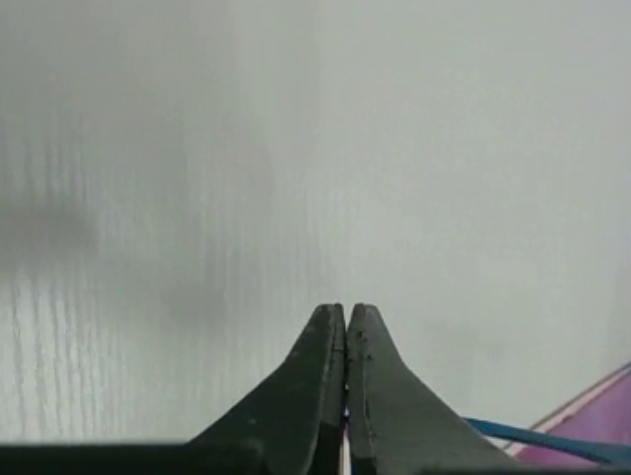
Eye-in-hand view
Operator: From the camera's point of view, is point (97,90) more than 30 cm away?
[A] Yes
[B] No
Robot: [B] No
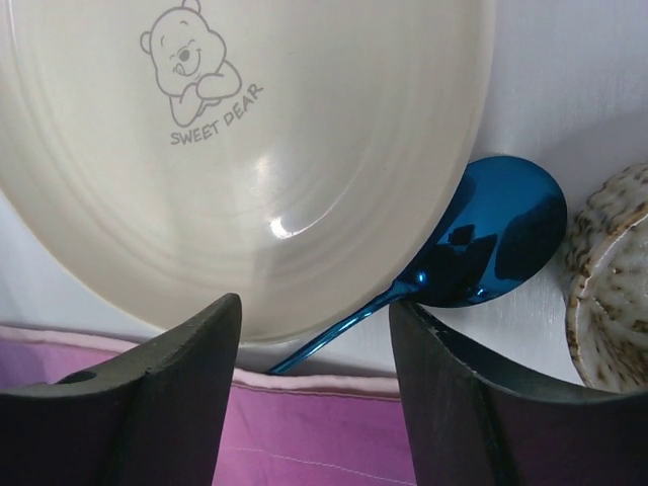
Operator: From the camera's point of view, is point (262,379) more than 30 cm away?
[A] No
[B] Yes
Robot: [A] No
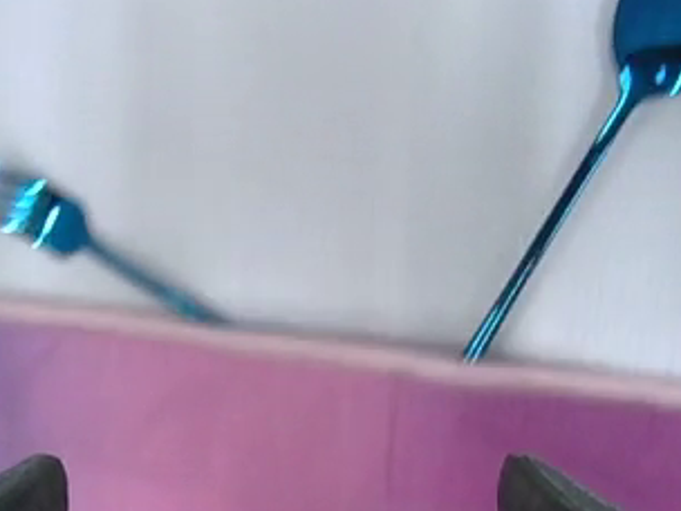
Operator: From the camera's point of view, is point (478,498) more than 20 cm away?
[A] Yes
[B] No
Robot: [A] Yes
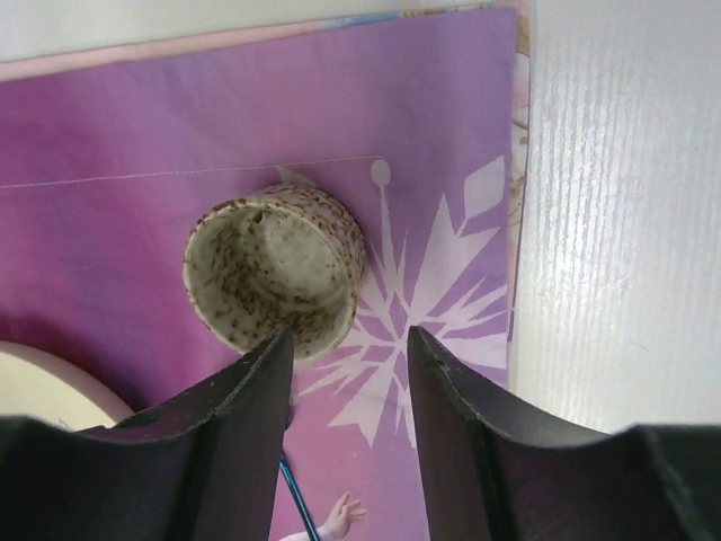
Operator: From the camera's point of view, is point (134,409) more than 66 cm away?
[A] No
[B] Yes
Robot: [A] No
